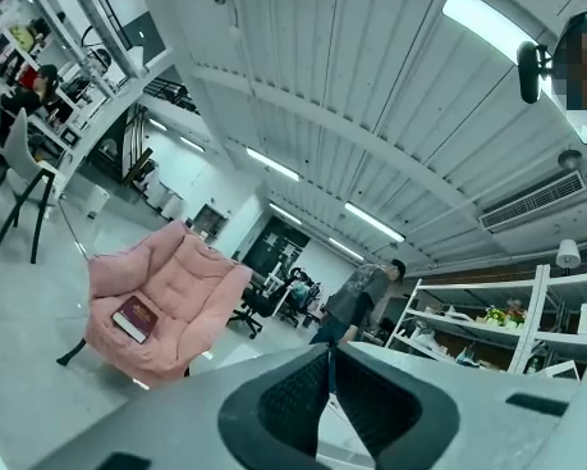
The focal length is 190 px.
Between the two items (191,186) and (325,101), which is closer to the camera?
(325,101)

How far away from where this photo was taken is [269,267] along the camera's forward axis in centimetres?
505.7

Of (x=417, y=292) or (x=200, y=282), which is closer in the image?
(x=200, y=282)

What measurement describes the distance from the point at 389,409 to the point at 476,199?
262.3 cm

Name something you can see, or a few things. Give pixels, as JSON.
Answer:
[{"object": "book", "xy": [133, 319]}]

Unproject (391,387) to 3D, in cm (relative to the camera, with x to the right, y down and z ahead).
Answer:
(3.6, 5.8, 5.5)

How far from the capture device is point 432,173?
6.388ft

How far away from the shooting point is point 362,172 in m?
2.91

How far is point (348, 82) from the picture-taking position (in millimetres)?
1756

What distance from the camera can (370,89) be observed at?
166.8 cm

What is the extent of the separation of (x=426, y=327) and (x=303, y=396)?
122.06 inches

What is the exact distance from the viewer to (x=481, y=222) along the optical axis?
1671 mm

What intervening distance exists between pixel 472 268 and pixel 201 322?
372.0 centimetres

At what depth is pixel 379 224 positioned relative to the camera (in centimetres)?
319.3

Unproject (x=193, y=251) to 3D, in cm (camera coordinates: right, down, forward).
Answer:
(-63.9, 9.8, 120.0)

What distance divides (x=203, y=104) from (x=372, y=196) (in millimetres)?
3801

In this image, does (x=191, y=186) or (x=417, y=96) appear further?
(x=191, y=186)

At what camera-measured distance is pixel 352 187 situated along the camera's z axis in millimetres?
3453
